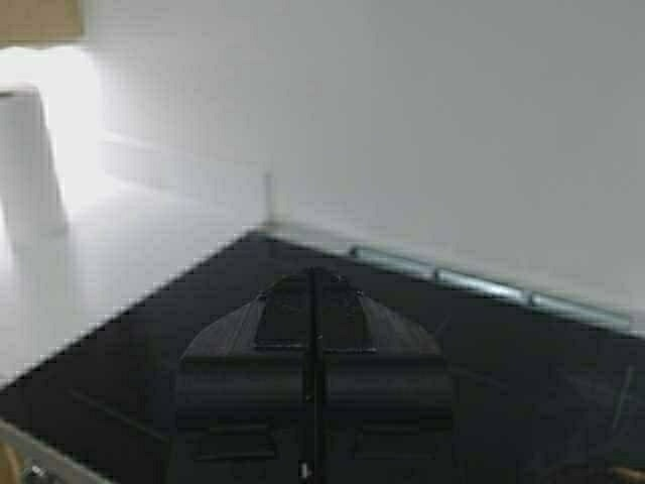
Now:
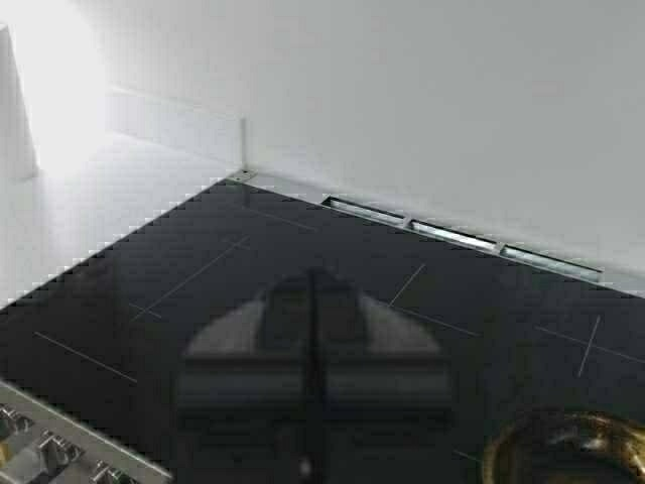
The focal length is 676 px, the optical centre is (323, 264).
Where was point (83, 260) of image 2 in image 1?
[115, 317]
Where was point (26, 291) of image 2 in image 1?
[58, 348]
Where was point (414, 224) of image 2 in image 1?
[441, 272]
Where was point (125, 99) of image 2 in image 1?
[151, 154]
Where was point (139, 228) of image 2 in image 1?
[167, 282]
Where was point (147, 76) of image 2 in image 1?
[173, 132]
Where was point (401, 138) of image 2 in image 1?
[423, 188]
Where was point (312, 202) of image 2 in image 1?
[338, 252]
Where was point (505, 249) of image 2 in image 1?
[534, 297]
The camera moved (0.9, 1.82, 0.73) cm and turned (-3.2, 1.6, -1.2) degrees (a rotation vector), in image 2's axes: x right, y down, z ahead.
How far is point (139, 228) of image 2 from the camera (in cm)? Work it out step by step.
Match in image 1: (167, 282)
Lens distortion: small
Without the rotation = (167, 282) rotated by (3.2, -1.6, 1.2) degrees = (147, 241)
Disparity in y = 241 - 228 = 13 px
Pixels from centre = 241 - 264 = -23 px
Depth = (focal length * move down - pixels from centre * move ahead) / disparity = (676 * 1.82 - (-23) * 0.73) / 13 = (1230.32 - (-16.79)) / 13 = 1247.11 / 13 = 95.9 cm
